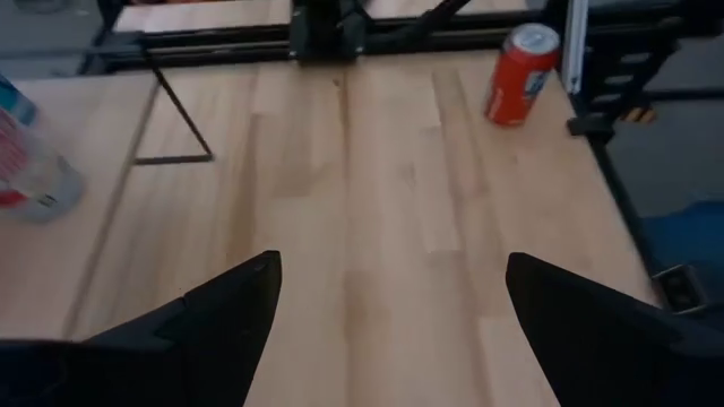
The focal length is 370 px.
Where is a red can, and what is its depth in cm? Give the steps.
Pixel: (528, 55)
Endpoints: (497, 62), (542, 85)
Size in pixels = sqrt((542 - 497)**2 + (85 - 62)**2) = 51 px
True size ~ 6.2 cm
Depth = focal length * true size / size in pixels = 370 * 6.2 / 51 = 45.0 cm
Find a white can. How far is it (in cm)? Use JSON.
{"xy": [41, 182], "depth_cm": 27.2}
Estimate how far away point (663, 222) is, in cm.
45.5
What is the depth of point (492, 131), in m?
0.52
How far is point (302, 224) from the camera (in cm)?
45.2
